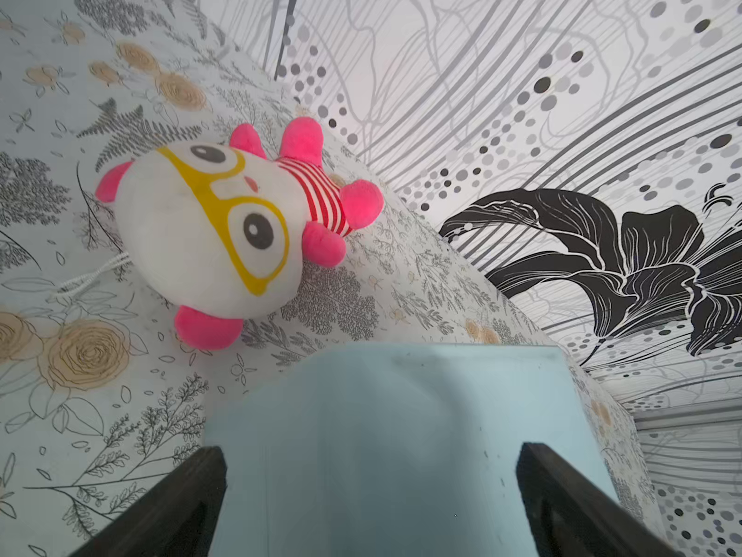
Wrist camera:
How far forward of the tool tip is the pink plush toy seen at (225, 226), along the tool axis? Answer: around 0.117 m
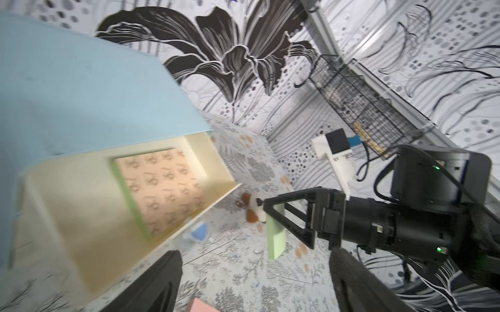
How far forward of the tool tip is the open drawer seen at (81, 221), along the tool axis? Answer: around 0.036 m
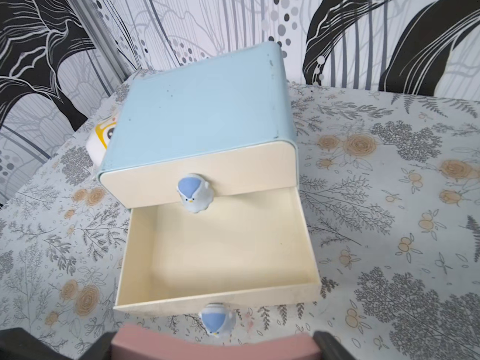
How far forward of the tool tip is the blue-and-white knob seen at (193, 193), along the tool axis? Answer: around 0.121 m
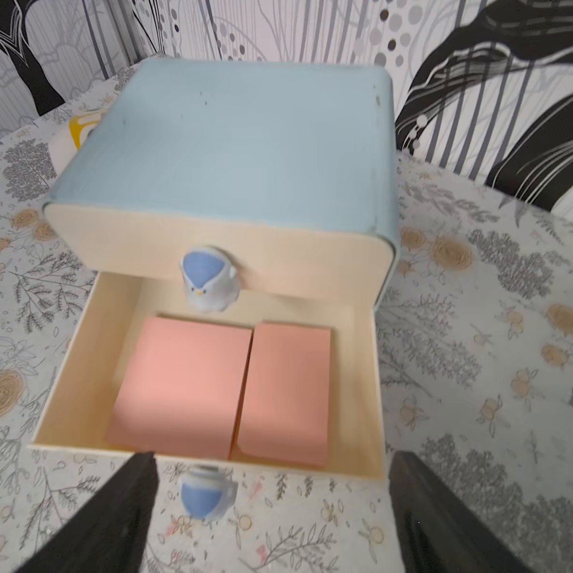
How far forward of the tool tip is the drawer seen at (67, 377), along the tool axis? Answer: around 0.073 m
